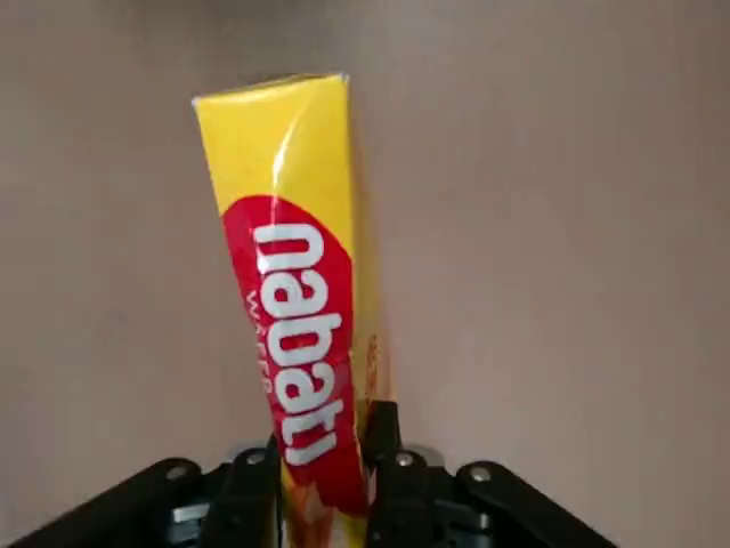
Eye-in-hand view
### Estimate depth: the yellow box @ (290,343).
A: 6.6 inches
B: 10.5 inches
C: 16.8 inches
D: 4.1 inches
D: 4.1 inches

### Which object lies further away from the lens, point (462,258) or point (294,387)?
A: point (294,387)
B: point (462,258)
B: point (462,258)

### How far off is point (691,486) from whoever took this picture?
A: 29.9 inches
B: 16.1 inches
B: 16.1 inches

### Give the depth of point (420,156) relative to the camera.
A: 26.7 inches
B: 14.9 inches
B: 14.9 inches

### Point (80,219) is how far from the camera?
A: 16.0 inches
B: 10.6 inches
A: 16.0 inches

